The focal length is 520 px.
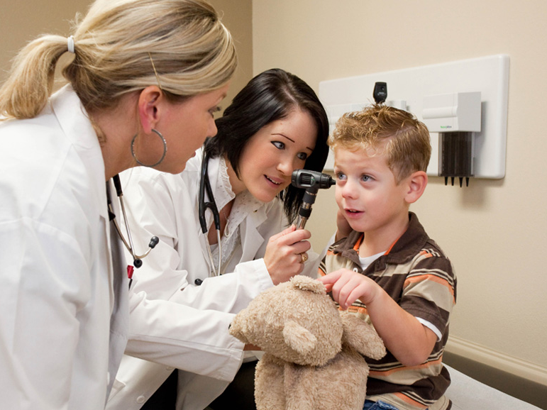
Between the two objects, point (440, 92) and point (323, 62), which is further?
point (323, 62)

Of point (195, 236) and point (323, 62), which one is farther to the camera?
point (323, 62)

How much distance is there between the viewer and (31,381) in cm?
69

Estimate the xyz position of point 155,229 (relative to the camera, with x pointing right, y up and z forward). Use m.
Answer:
(-0.32, -0.07, 1.41)

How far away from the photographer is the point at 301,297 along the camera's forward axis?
93cm

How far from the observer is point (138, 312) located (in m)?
1.23

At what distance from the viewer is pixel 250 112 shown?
1.53 metres

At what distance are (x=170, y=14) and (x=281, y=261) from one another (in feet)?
2.13

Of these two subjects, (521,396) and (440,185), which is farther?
(440,185)

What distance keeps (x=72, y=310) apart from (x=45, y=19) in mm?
1673

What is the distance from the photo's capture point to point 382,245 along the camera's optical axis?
1196mm

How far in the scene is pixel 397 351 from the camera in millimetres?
990

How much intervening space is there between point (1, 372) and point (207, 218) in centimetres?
92

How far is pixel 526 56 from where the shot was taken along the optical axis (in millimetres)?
1446

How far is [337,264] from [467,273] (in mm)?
606

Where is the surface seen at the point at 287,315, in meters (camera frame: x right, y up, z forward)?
(0.02, -0.19, 0.90)

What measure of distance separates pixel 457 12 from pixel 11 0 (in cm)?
159

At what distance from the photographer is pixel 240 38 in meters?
2.53

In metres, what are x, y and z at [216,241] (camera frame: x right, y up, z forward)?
(-0.18, -0.12, 1.65)

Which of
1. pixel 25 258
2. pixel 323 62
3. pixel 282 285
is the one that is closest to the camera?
pixel 25 258

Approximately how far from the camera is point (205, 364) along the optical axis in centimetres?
125

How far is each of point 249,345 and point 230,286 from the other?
0.16 meters

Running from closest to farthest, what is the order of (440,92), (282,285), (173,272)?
(282,285) < (173,272) < (440,92)
